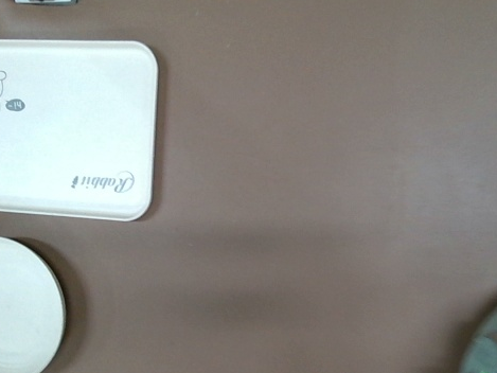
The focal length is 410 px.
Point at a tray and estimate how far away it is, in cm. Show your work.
Position in the image: (52, 117)
Edges: (51, 214), (54, 40)
Size in the image = √((54 − 51)² + (214 − 40)²) = 174 px
Real size ≈ 22.1 cm
Distance = focal length × real size / size in the image = 410 × 22.1 / 174 = 52.1 cm
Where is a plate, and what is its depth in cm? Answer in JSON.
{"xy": [7, 305], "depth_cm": 55.5}
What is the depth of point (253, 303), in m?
0.504
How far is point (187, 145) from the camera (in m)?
0.504
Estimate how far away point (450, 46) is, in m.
0.450
